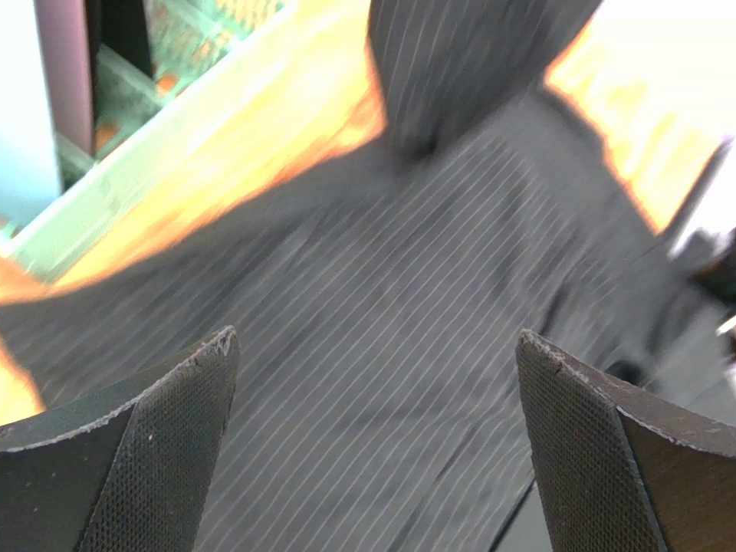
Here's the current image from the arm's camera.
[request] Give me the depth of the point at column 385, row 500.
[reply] 43.9 cm
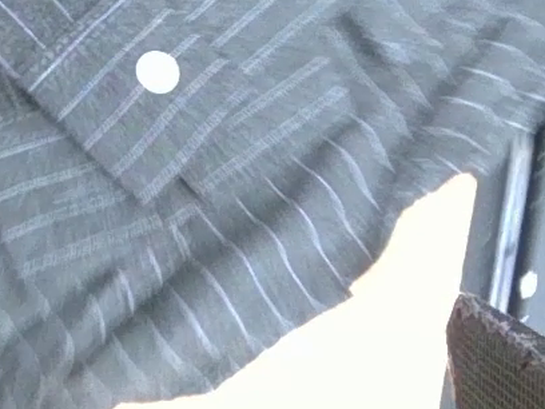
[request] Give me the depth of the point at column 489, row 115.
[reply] 31.3 cm
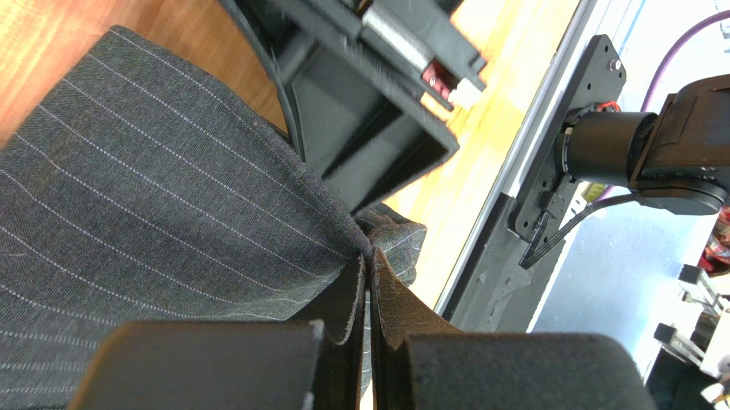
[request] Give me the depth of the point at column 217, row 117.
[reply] 15.3 cm
